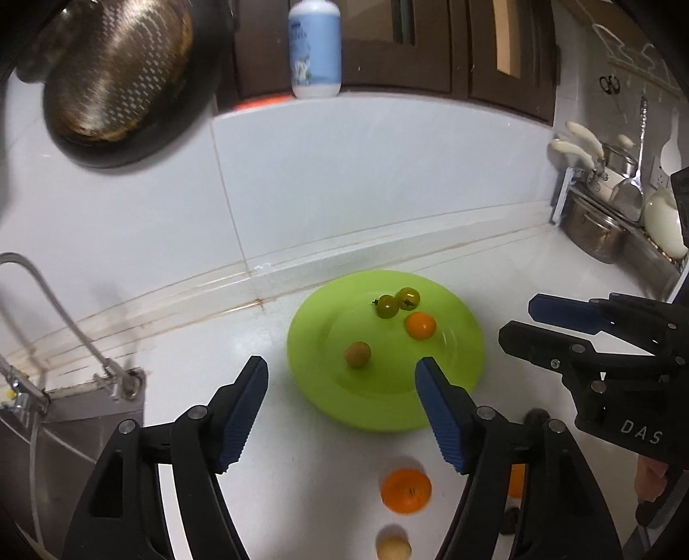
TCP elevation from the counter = 13 cm.
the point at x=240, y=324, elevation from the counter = 0 cm.
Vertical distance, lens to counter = 24 cm.
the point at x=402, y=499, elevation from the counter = 3 cm.
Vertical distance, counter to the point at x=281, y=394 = 0 cm.
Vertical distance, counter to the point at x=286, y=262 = 4 cm.
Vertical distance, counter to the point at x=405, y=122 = 21 cm.
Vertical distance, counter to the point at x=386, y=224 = 6 cm.
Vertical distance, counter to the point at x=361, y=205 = 10 cm.
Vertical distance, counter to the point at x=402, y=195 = 11 cm.
